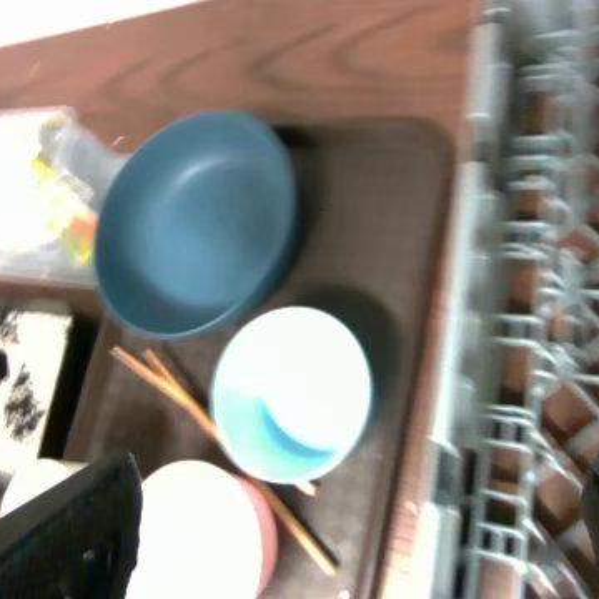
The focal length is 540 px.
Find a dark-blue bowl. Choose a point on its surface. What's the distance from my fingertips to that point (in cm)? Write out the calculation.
Where the fingertips would meet: at (353, 495), depth ≈ 9.5 cm
Dark-blue bowl: at (198, 215), depth ≈ 50.7 cm
Forward = object depth - fingertip depth = 50.7 - 9.5 = 41.2 cm
Right of the fingertips ≈ -14.6 cm
Down from the fingertips ≈ -11.1 cm
Distance = √(forward² + right² + down²) = √(41.2² + (-14.6)² + (-11.1)²) = 45.1 cm
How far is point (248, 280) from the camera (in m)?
0.466
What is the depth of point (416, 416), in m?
0.383
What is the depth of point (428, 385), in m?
0.386
